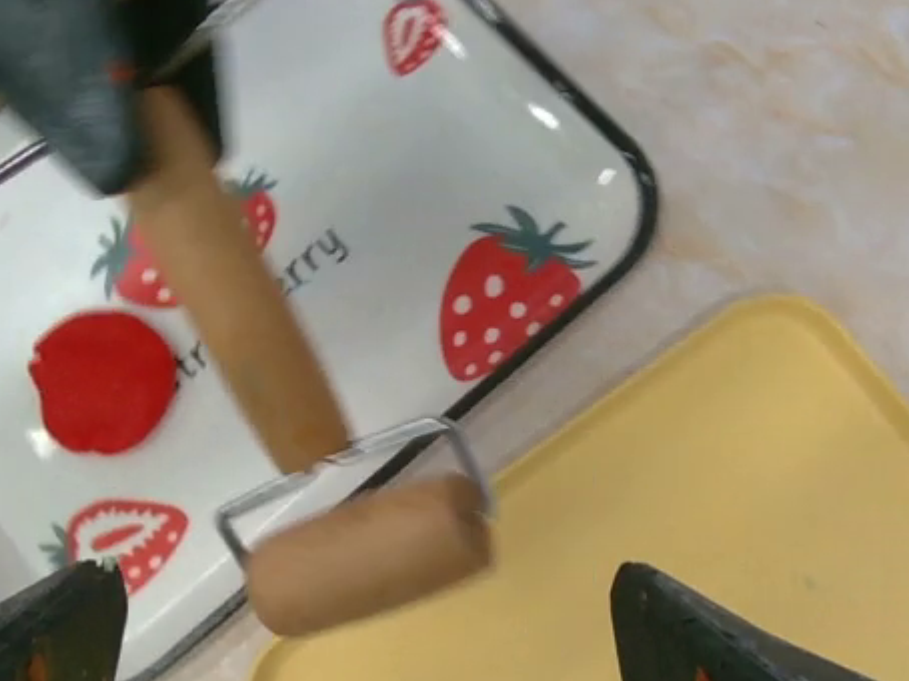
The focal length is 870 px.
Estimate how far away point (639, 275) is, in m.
0.39
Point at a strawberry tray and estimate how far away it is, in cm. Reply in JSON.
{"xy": [445, 191], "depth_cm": 40.3}
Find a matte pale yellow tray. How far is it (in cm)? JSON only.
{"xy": [753, 471], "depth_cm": 37.3}
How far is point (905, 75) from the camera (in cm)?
39.2
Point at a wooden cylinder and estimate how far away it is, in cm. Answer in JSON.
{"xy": [399, 545], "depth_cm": 20.1}
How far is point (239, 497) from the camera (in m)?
0.39
